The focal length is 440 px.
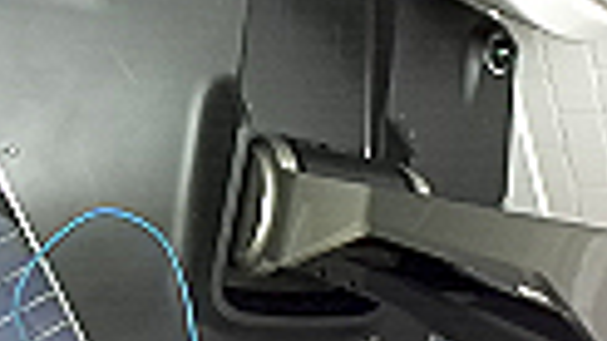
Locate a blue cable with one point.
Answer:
(111, 210)

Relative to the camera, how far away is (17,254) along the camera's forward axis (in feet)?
2.05

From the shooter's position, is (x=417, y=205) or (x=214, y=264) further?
(x=214, y=264)

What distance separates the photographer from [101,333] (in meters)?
0.37

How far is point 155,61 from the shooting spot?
16.01 inches

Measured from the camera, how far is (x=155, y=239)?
1.300 ft

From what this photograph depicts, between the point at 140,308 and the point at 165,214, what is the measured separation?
0.286ft

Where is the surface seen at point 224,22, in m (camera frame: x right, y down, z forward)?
(-0.079, -0.146, 0.439)

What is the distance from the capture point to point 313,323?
441mm

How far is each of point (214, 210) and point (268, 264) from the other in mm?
95

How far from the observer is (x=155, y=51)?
16.01 inches

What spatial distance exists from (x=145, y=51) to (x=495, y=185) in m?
0.48

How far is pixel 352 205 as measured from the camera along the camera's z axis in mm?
288

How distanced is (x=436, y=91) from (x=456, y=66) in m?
0.05

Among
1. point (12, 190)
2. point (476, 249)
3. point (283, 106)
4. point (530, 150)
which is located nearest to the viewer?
point (476, 249)

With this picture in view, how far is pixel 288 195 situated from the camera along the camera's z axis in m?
0.35

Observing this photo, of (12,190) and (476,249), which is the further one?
(12,190)

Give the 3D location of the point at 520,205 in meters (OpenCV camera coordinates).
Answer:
(0.499, 0.081, 1.043)
